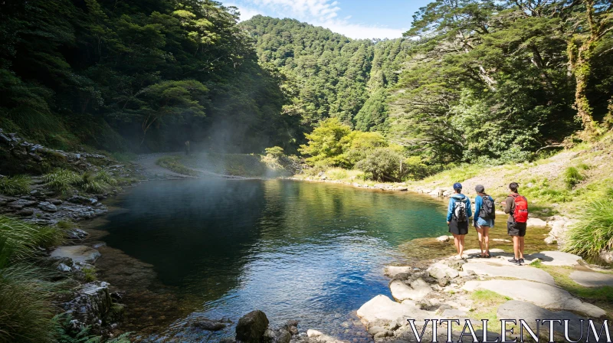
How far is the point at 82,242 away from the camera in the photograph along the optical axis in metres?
8.67

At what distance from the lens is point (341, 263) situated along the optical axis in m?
7.69

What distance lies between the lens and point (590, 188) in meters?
11.8

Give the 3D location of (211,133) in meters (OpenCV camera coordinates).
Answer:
(-13.27, -5.32, 44.31)

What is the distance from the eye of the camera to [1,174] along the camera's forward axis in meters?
11.1

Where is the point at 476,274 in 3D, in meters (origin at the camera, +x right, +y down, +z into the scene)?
(3.25, 1.98, 6.06)

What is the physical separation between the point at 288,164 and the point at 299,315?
1477 inches

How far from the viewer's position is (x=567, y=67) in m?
20.7

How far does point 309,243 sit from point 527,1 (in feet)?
78.3

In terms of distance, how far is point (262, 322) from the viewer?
4527 mm

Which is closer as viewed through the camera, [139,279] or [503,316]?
[503,316]

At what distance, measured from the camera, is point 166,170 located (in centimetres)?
2969

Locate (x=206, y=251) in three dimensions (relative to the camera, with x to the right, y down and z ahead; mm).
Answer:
(-2720, 2178, 8594)

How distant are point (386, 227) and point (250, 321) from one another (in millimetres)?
8053

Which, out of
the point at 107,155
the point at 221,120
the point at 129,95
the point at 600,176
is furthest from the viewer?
the point at 221,120

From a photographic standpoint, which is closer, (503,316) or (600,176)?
(503,316)

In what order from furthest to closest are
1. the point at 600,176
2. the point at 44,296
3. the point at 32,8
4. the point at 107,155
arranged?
1. the point at 107,155
2. the point at 32,8
3. the point at 600,176
4. the point at 44,296

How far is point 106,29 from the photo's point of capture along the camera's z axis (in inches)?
1169

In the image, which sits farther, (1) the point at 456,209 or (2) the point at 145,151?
(2) the point at 145,151

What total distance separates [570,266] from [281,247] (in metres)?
6.54

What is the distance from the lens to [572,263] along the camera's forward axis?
6.25 meters

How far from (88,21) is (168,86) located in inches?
339

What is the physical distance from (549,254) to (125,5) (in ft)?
144
